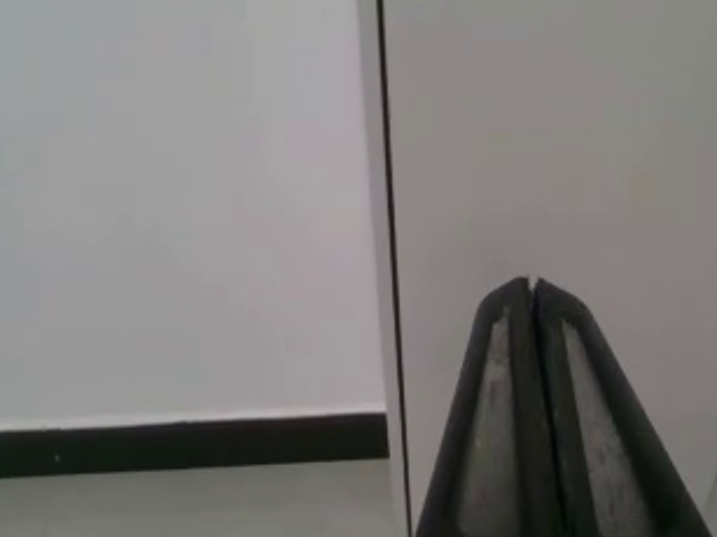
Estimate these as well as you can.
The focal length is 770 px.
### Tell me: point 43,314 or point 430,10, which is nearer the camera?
Point 430,10.

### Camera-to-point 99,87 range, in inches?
Approximately 24.6 inches.

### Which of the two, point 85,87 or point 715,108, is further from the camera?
Point 85,87.

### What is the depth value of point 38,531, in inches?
Approximately 31.4 inches.

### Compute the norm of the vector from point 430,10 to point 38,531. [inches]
Approximately 27.3 inches.

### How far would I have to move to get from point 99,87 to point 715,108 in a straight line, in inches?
Approximately 18.0 inches.

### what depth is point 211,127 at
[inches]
Approximately 25.1 inches.

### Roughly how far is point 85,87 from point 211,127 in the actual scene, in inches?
Approximately 3.7 inches.

